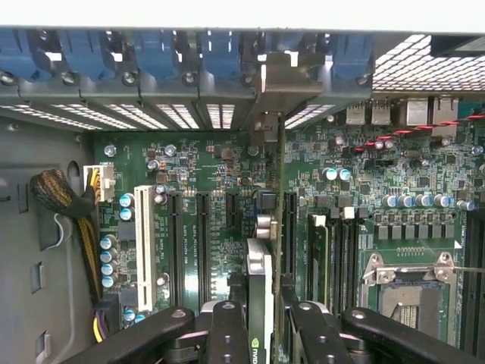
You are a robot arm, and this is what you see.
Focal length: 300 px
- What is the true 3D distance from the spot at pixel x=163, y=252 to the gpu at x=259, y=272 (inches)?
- 4 in
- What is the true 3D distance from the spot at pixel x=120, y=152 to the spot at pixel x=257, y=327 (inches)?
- 6 in
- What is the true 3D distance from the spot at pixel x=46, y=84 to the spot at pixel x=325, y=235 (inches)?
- 6 in
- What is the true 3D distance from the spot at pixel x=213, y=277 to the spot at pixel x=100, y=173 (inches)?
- 4 in
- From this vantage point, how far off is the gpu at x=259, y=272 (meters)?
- 0.14 m
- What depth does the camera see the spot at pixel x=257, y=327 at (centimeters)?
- 13 cm
